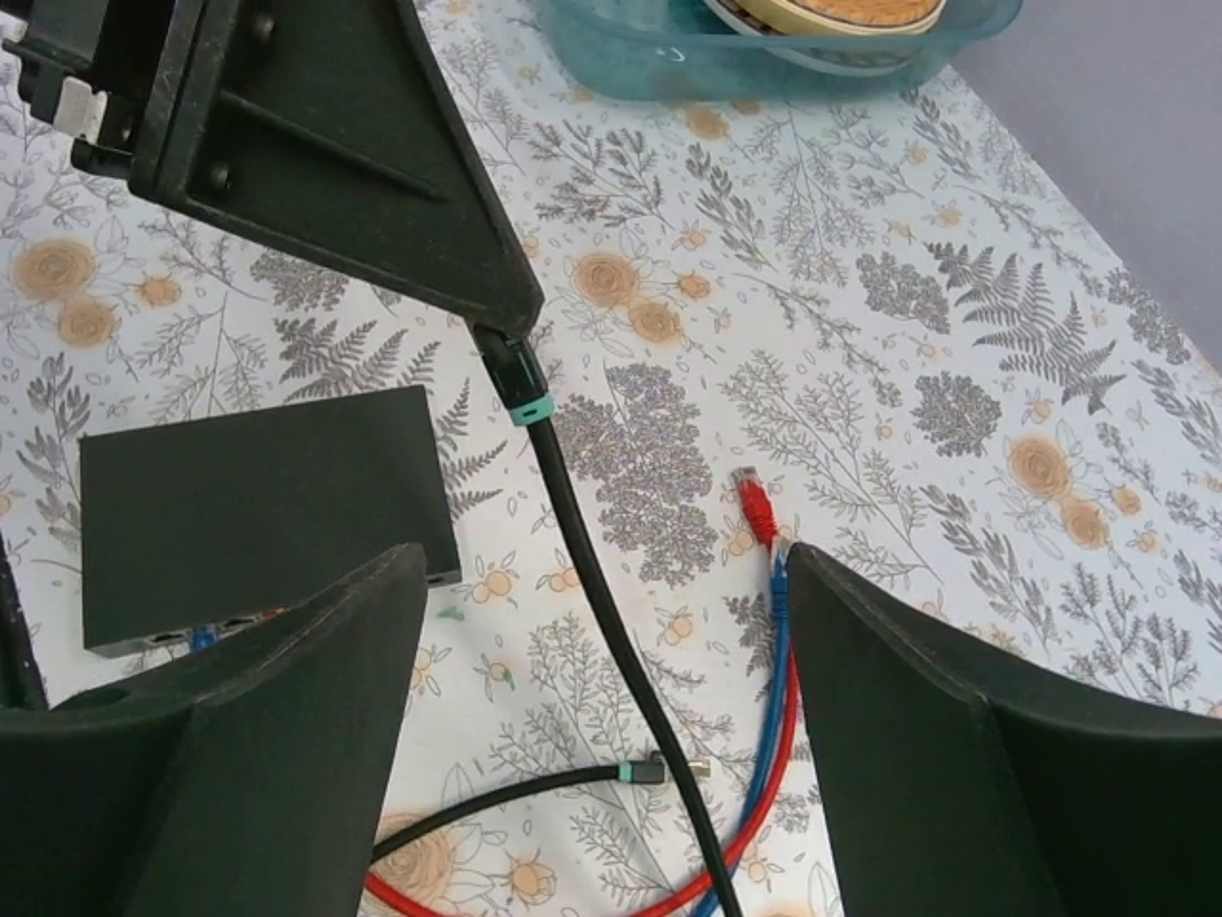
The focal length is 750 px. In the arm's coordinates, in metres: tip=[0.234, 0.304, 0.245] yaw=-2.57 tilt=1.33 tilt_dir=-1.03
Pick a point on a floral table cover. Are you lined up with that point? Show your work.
Floral table cover: at (850, 300)
Where the gripper would land if lowered straight down: (532, 718)
Gap right in the image ≈ 0.189 m
Gap up in the image ≈ 0.261 m
Image right, in the arm's axes = (cos(yaw), sin(yaw)) = (cos(-2.57), sin(-2.57)) = (-0.841, -0.541)
Image up, in the arm's axes = (-sin(yaw), cos(yaw)) = (0.541, -0.841)
Move = gap right × image right + gap up × image up = 0.189 × (-0.841, -0.541) + 0.261 × (0.541, -0.841) = (-0.018, -0.322) m
Goal = tip + move = (0.234, 0.304) + (-0.018, -0.322) = (0.216, -0.018) m
Distance to move = √((-0.018)² + (-0.322)²) = 0.323 m
Lined up (within 0.02 m)? 0.323 ≥ 0.02, so no
